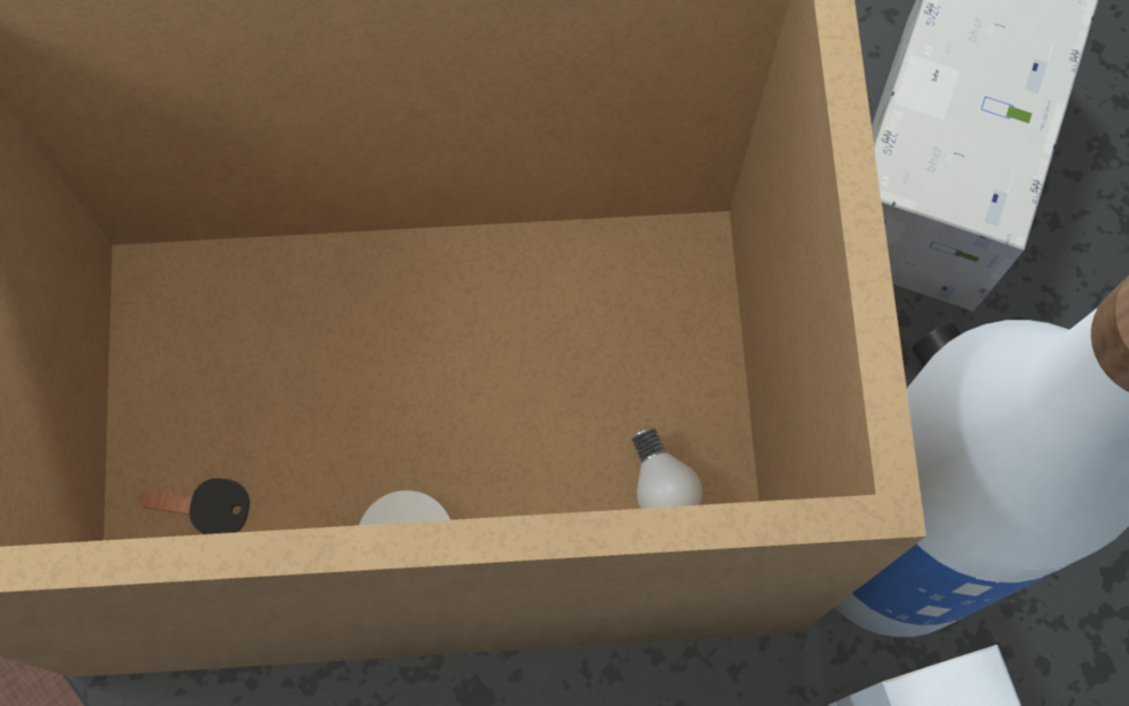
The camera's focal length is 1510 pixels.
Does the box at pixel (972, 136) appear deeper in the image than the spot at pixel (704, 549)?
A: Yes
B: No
A
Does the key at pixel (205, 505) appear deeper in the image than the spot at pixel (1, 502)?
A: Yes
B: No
A
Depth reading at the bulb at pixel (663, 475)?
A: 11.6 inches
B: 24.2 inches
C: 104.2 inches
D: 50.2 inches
B
